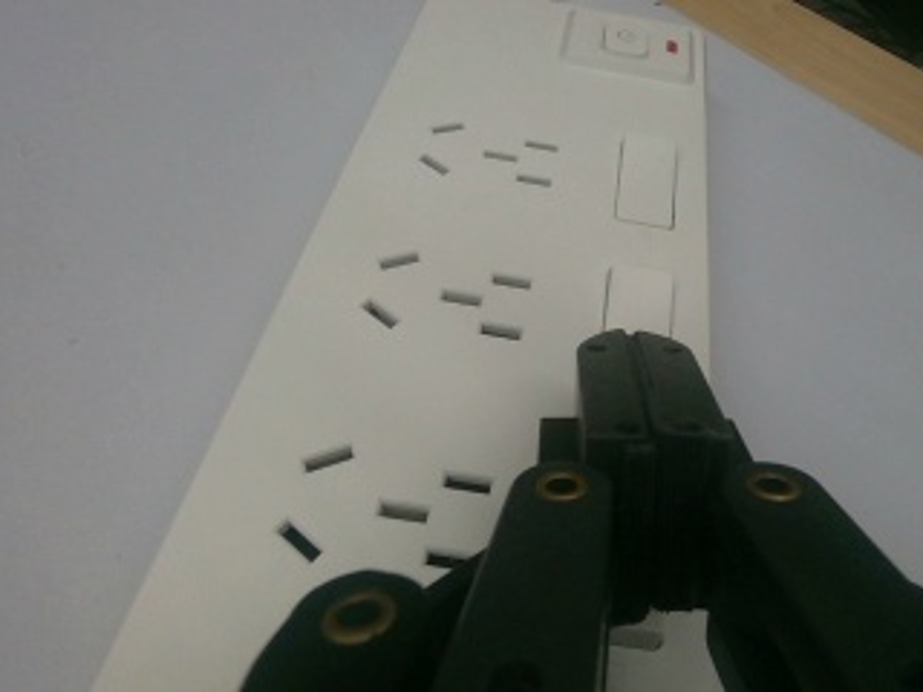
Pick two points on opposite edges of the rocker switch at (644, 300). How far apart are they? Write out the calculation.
Actual size ~ 1.3 cm
Edge pixels: (609, 297), (672, 304)
Apparent size = sqrt((672 - 609)**2 + (304 - 297)**2) = 63 px
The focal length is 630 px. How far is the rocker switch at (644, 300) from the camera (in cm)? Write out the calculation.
Distance = focal length * actual size / apparent size = 630 * 1.3 / 63 = 13.0 cm
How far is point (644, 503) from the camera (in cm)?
7.5
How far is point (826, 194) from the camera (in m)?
0.196
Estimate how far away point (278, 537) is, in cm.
9.5
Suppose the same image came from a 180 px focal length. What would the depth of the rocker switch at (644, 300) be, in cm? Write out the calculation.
Distance = focal length * actual size / apparent size = 180 * 1.3 / 63 = 3.7 cm
